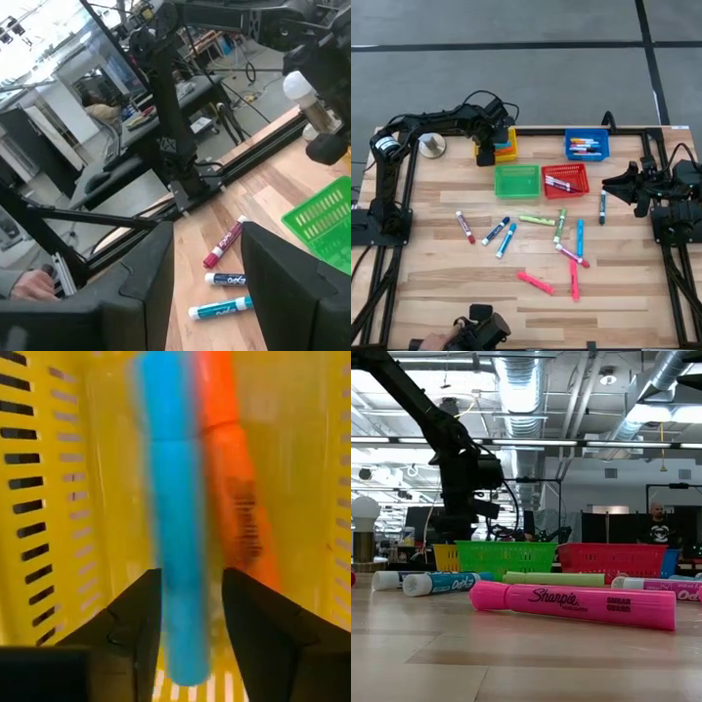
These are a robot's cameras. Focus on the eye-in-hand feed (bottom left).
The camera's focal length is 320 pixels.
gripper axis vs the orange marker at pixel (227, 477): inside 2 cm?
Answer: Nope
The yellow basket at pixel (27, 497) right of the gripper?
Answer: Nope
the 3d offset from hand to the blue marker at pixel (174, 506) in hand frame
Round it.
Answer: 1 cm left, then 3 cm up, then 0 cm back
Camera-to-yellow basket at pixel (27, 497) range? Round it.
Answer: 9 cm
